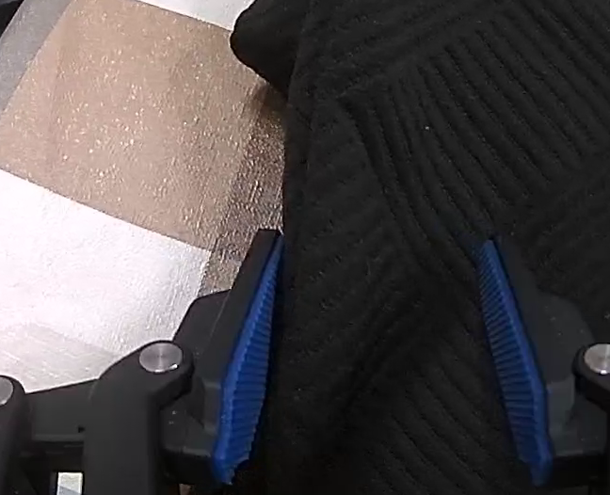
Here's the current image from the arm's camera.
- front-most of point (463, 208), point (205, 321): Point (205, 321)
- true distance point (21, 260) to point (463, 208): 114 millimetres
- 3D distance between point (185, 79) and point (312, 316): 93 millimetres
- shallower of point (312, 316) and point (586, 436): Point (586, 436)
- range delta point (185, 79) minus point (336, 193): 47 millimetres
- sensor-to-point (21, 260) distance: 144 millimetres
